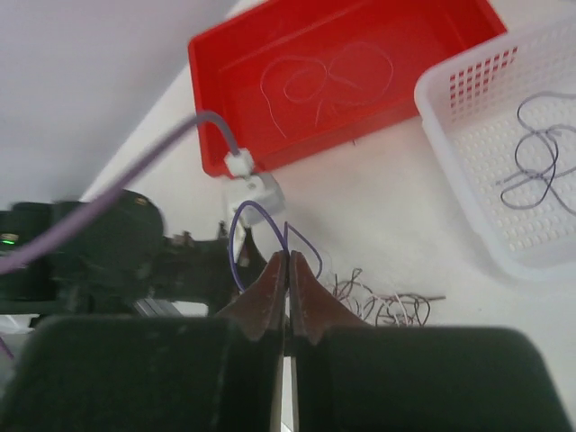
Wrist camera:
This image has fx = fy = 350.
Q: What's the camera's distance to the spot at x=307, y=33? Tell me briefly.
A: Somewhere near 63.8 cm.
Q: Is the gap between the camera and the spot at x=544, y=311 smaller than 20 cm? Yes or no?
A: no
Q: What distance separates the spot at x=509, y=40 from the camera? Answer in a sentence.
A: The depth is 40.0 cm.
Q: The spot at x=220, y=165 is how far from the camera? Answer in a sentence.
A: The camera is 51.0 cm from the spot at x=220, y=165.
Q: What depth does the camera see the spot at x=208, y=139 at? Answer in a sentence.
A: It's 54.2 cm away.
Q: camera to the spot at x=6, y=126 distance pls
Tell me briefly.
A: Around 60.7 cm.
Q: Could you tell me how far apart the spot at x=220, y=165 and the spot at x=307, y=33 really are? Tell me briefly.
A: approx 31.9 cm
